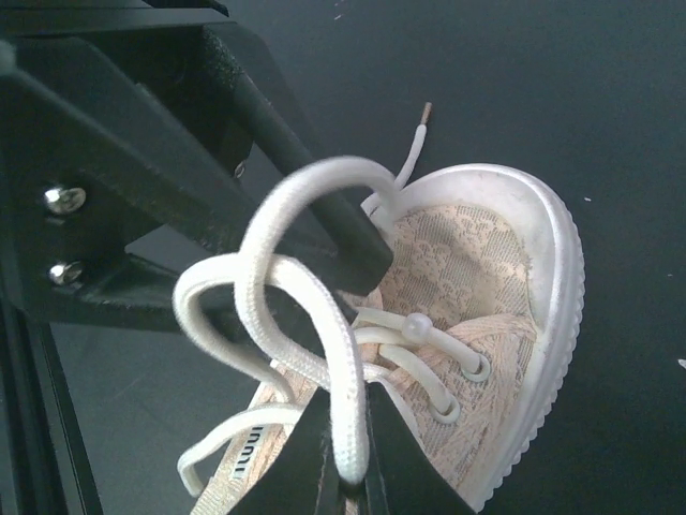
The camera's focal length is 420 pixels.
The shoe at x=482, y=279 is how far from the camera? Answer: I'd estimate 147 mm.
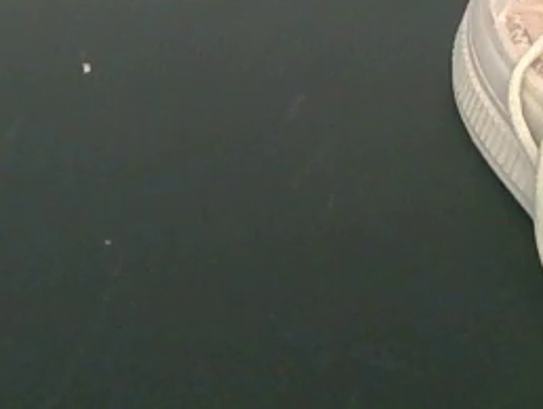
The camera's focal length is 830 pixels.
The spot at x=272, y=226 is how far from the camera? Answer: I'd estimate 297 mm.
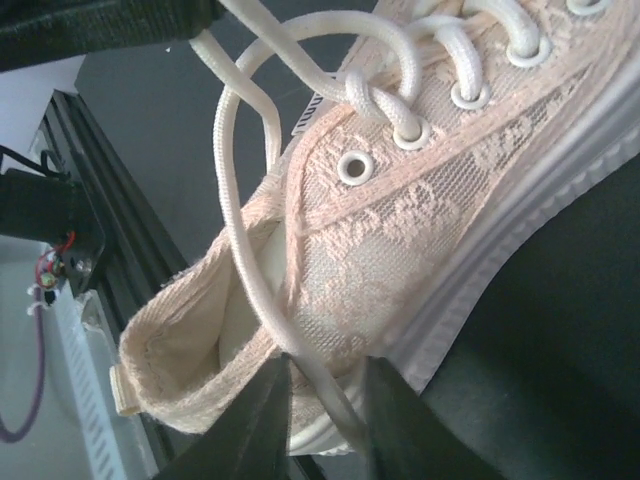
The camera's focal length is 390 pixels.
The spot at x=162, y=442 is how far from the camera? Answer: I'd estimate 234 mm.
